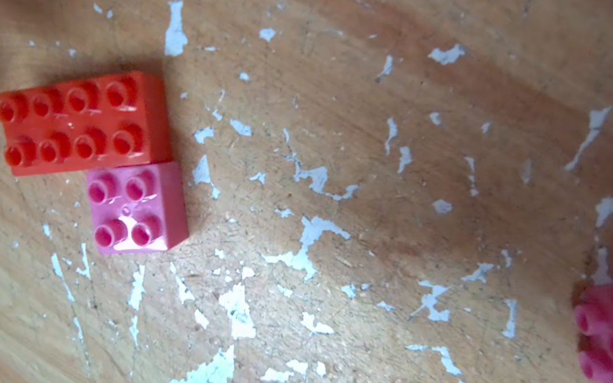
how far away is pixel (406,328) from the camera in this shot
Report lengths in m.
Roughly 0.159 meters
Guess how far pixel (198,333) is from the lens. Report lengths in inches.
Roughly 6.7 inches
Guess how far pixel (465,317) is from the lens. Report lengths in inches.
Roughly 6.1 inches
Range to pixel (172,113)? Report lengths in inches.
Roughly 6.3 inches
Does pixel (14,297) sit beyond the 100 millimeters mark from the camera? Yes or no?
Yes
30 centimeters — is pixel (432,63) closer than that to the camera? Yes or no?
Yes
